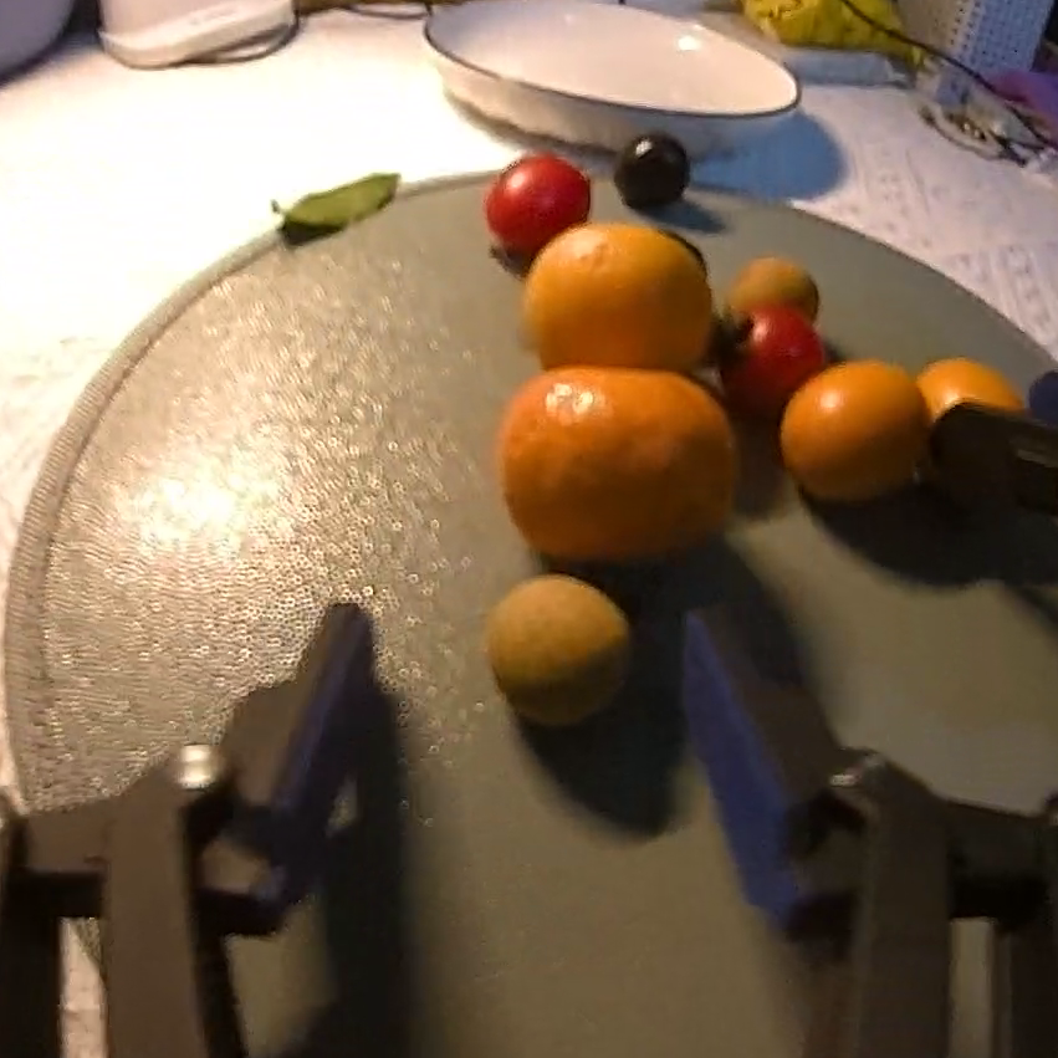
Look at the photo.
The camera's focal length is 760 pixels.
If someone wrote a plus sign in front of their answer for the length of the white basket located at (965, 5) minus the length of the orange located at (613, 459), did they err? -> No
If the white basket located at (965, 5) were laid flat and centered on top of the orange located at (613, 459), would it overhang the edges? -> Yes
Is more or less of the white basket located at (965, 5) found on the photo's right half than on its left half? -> More
